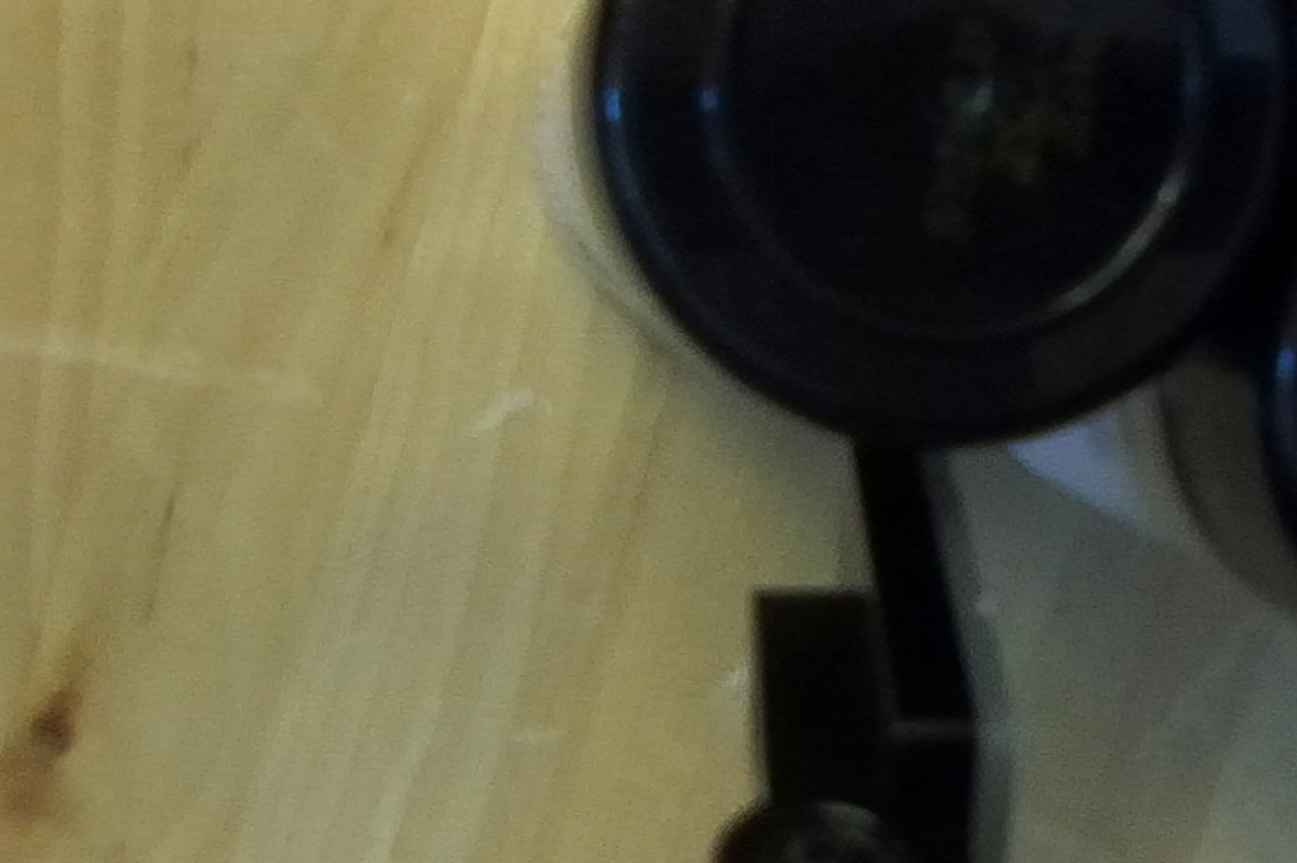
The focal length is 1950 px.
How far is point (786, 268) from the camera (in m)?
0.12
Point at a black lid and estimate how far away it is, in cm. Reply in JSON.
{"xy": [933, 19], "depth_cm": 11.8}
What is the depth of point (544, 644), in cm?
23.3
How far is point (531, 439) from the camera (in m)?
0.23
